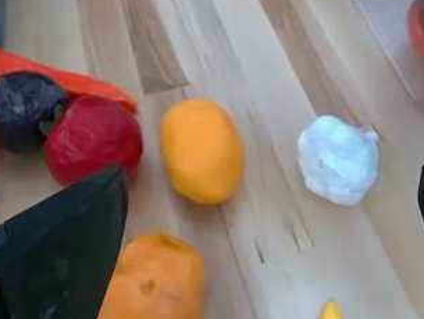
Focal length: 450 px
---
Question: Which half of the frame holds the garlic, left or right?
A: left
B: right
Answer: B

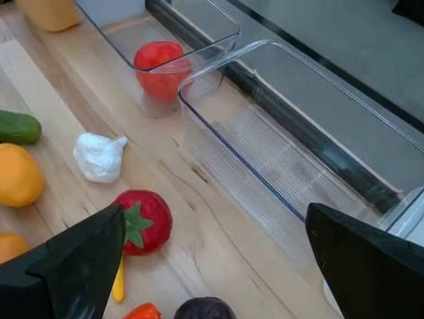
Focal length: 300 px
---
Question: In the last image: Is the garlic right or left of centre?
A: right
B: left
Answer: B

